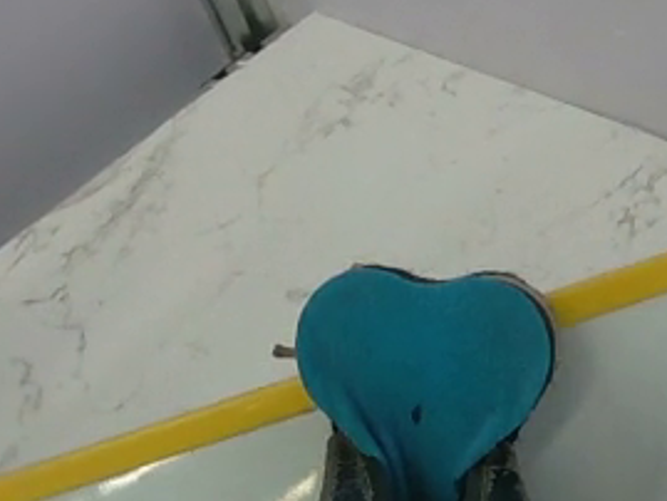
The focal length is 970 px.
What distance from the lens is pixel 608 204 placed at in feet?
1.35

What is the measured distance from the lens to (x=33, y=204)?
62.5 centimetres

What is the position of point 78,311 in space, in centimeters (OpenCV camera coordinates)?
(-12.1, 3.0, 48.2)

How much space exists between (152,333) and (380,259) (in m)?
0.11

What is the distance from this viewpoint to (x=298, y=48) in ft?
1.92

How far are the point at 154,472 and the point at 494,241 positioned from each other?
278 mm

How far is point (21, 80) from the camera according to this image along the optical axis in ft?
1.95

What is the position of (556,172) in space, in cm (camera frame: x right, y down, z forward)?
(10.2, -3.5, 43.6)

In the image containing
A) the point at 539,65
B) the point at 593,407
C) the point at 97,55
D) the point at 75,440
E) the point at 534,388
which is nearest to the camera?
the point at 534,388

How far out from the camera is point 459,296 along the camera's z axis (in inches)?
5.08

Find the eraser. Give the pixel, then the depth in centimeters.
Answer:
(422, 365), 12.8 centimeters

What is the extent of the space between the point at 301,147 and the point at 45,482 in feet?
1.20

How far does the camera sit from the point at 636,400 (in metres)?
0.15

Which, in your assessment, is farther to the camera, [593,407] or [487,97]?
[487,97]

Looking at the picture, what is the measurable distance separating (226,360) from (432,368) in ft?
0.99

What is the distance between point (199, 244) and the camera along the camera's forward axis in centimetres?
48.6

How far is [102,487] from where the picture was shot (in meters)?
0.16
